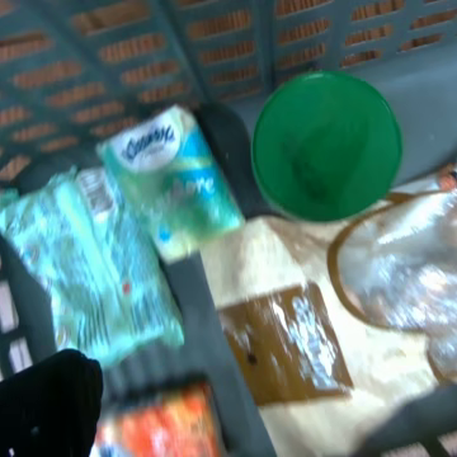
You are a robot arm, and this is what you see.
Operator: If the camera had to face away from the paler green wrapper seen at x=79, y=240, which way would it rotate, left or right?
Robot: right
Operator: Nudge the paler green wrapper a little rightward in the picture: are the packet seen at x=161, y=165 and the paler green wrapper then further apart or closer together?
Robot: closer together
